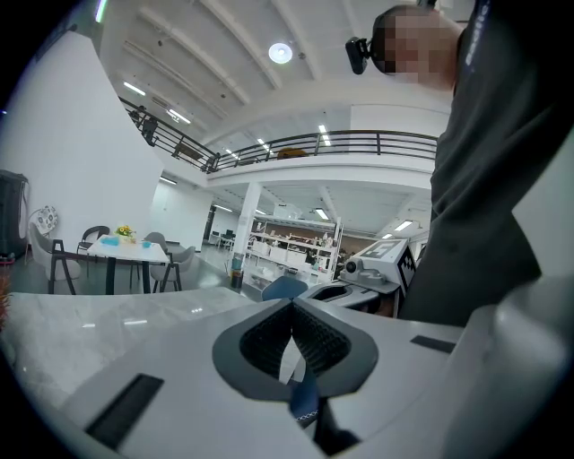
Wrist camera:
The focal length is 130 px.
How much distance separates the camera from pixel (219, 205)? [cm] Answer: 552
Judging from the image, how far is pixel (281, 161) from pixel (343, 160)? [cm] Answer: 130
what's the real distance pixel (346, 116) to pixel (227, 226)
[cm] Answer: 660
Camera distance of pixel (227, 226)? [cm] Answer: 602
